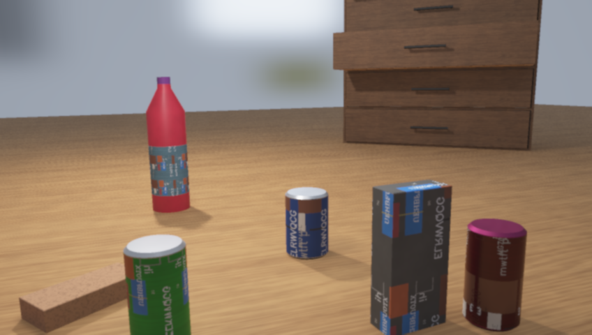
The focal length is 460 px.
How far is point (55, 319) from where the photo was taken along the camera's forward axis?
56.4cm

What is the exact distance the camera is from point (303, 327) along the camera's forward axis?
0.563 meters

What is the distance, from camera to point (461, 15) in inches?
76.71

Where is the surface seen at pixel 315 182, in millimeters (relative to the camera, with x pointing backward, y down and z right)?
(-1384, 45, 60)

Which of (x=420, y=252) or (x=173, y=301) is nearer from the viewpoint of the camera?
(x=173, y=301)

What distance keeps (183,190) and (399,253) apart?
26.96 inches

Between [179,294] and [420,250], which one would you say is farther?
[420,250]

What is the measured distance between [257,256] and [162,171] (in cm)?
38.3

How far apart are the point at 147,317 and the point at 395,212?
28.8 centimetres

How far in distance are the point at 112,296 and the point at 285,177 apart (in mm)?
874

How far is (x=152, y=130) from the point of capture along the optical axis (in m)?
1.048

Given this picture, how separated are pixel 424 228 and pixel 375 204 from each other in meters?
0.062

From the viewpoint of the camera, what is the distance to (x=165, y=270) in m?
0.484

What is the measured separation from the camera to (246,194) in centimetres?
124.7

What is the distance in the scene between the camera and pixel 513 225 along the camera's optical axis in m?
0.551

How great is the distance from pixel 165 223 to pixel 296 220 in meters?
0.361

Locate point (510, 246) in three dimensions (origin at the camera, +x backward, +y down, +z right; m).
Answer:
(-0.524, 0.090, 0.243)

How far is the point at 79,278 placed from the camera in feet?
2.112

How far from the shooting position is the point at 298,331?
1.821 ft

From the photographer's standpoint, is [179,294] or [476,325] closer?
[179,294]

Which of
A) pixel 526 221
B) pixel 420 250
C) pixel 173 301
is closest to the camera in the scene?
pixel 173 301

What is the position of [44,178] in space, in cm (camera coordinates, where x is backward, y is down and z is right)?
(-150.4, 3.5, -81.8)

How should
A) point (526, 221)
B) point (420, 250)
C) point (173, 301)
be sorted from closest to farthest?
point (173, 301), point (420, 250), point (526, 221)
